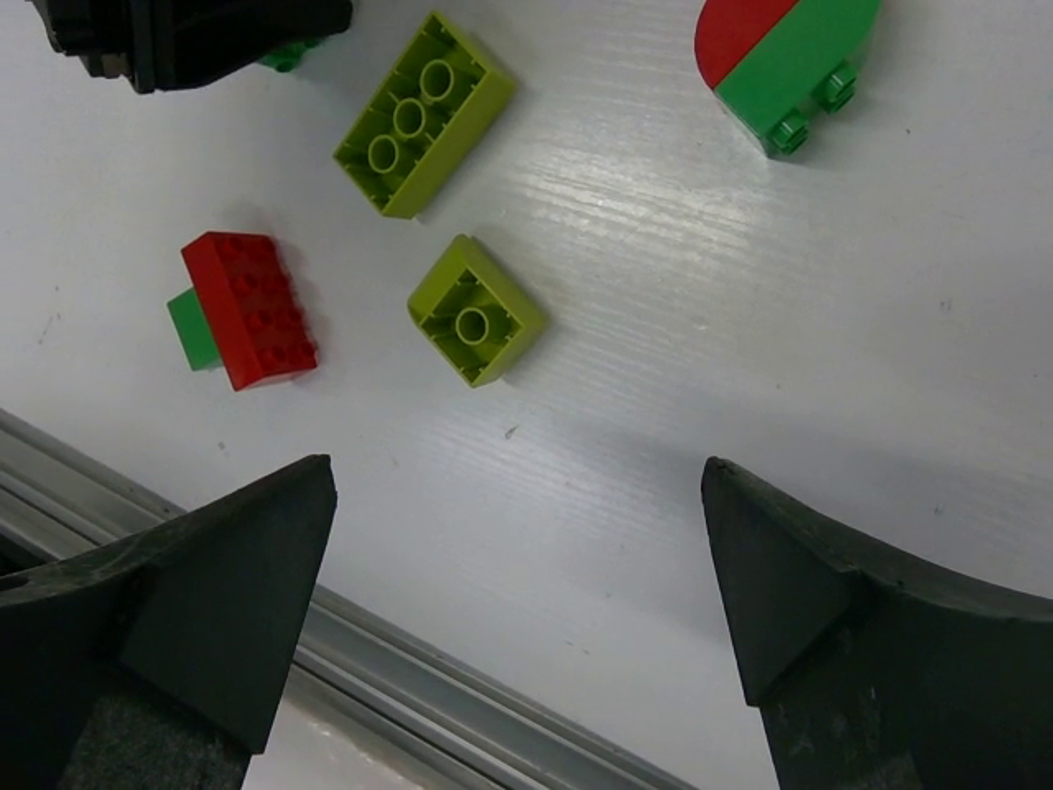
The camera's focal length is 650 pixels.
In this image, is the red lego located at column 250, row 308 narrower than 2 cm? Answer: No.
how long the red lego located at column 250, row 308 is? Answer: 6.1 cm.
Please report the distance between the lens and the yellow-green lego located at column 445, row 91. Answer: 22.4 cm.
Estimate depth: the red lego located at column 250, row 308. Answer: 26.1 cm.
